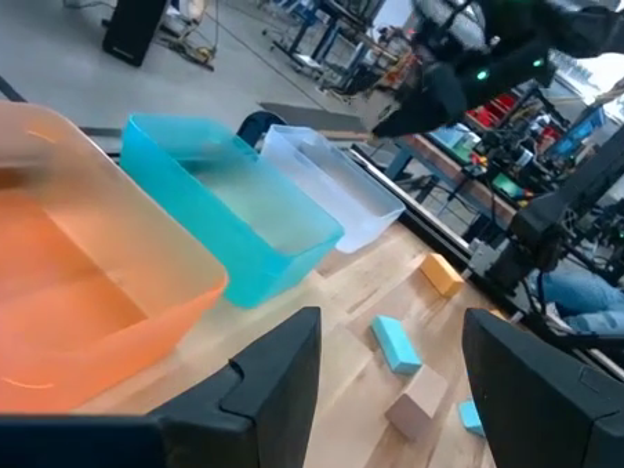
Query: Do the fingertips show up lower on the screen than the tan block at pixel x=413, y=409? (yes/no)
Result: No.
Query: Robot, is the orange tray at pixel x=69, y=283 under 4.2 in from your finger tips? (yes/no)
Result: no
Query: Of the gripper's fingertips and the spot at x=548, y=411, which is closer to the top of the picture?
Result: The gripper's fingertips are closer to the top edge than the spot at x=548, y=411.
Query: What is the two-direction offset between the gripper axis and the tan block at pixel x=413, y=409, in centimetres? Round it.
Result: To line the gripper up with the tan block at pixel x=413, y=409 in its own frame, it should move 3 cm to the right and 18 cm down.
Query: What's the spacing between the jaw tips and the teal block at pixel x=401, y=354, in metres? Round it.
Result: 0.32 m away.
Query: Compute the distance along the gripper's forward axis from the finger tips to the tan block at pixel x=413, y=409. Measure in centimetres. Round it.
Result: 19 cm forward.
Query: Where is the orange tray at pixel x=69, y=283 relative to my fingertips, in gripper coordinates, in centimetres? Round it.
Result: Move the gripper 20 cm to the left, 6 cm down and 16 cm forward.
